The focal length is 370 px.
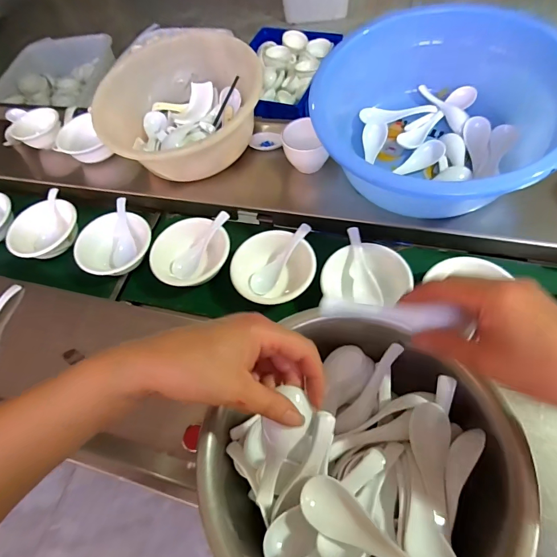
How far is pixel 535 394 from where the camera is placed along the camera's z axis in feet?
0.708

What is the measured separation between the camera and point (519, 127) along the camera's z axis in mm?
520

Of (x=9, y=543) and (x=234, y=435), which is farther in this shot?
(x=9, y=543)

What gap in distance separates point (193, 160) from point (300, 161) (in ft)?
0.526

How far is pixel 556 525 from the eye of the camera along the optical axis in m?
0.341

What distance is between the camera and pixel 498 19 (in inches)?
19.79

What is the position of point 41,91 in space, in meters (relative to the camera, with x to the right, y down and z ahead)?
(-1.246, -0.983, 1.928)

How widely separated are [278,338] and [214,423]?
12.7 cm

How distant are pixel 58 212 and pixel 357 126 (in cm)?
52.3

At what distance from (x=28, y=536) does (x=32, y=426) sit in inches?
52.78

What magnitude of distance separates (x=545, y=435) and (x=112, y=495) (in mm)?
1292

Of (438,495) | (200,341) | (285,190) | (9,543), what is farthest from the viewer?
(9,543)

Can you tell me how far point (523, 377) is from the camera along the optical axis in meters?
0.219

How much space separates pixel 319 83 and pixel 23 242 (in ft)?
1.732

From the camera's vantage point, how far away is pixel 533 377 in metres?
0.215

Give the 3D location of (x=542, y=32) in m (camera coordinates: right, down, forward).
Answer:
(0.336, -0.312, 0.466)

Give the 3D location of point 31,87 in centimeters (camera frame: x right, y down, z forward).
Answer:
(-127.2, -98.2, 189.1)

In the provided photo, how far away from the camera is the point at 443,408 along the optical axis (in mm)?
321

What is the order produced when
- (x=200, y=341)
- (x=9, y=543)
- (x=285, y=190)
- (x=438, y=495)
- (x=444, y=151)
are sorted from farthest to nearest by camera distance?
(x=9, y=543)
(x=285, y=190)
(x=444, y=151)
(x=438, y=495)
(x=200, y=341)

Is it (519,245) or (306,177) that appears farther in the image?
(306,177)

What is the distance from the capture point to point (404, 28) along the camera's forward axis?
55.3 centimetres

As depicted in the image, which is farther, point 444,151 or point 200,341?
point 444,151

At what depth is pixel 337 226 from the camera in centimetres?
50.7
